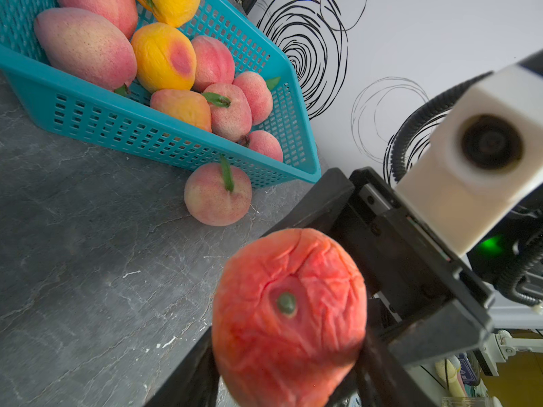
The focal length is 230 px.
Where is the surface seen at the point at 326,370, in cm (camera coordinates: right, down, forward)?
(1.8, 5.1, 7.2)

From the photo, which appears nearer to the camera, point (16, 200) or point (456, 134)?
point (456, 134)

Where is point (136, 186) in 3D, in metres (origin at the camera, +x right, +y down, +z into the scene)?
(-0.152, -0.018, 0.270)

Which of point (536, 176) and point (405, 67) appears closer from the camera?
point (536, 176)

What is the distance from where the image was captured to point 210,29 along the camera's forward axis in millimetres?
368

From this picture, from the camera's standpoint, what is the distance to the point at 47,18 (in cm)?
21.2

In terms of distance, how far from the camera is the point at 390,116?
0.570 meters

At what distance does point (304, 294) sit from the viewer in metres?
0.079

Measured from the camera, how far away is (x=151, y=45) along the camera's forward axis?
0.899 ft

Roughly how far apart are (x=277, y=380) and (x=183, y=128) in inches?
7.65

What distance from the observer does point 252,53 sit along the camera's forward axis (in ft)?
1.347

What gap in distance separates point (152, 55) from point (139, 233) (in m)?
0.192

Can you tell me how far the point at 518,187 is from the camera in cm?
7.3

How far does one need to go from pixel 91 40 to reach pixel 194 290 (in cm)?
24.8

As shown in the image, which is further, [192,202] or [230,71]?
[230,71]

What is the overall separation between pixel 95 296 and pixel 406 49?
0.693 meters

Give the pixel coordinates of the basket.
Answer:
[161, 129]

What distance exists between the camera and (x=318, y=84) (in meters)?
0.649
